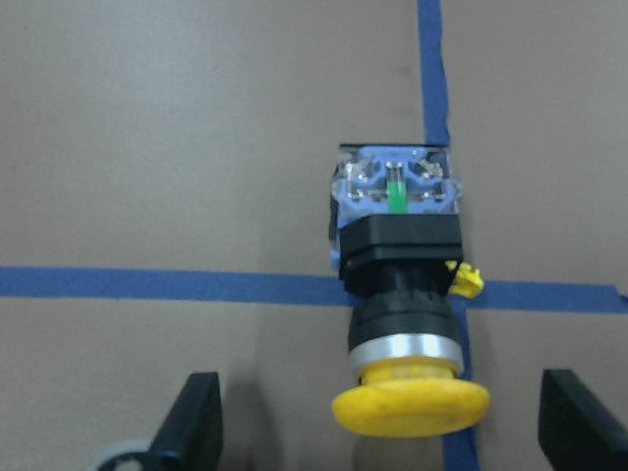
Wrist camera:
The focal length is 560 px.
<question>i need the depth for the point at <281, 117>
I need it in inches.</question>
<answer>~8.1 inches</answer>
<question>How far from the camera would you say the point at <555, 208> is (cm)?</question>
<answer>~19.0 centimetres</answer>
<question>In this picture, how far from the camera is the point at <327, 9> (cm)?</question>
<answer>~23.2 centimetres</answer>
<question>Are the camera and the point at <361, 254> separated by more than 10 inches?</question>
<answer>no</answer>
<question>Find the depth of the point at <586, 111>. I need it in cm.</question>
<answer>~21.0 centimetres</answer>
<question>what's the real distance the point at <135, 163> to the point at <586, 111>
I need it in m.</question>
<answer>~0.165 metres</answer>
